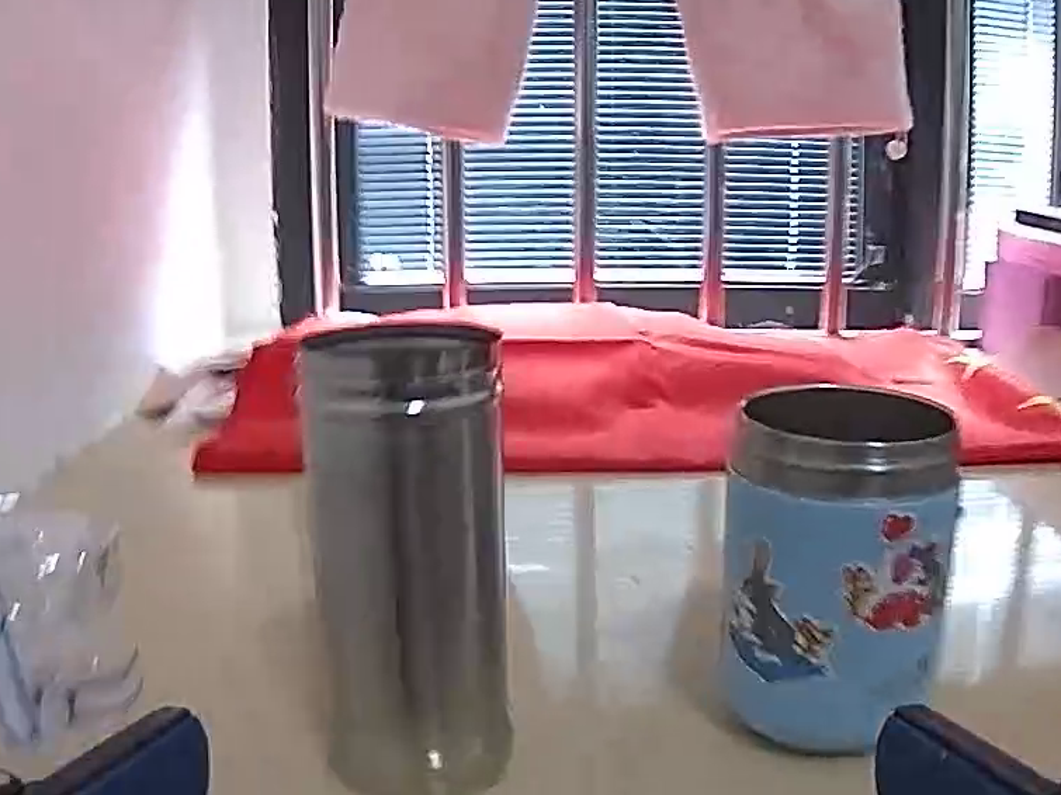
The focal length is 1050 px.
If the blue cartoon cup at (835,572) were knocked straight sideways toward the farther of the photo's left and right edges, which edge would it head for, right or left? left
Sweeping your eyes across the image from left to right, which do you reach first, the blue cartoon cup at (835,572) or the tall bare steel cup at (406,561)? the tall bare steel cup
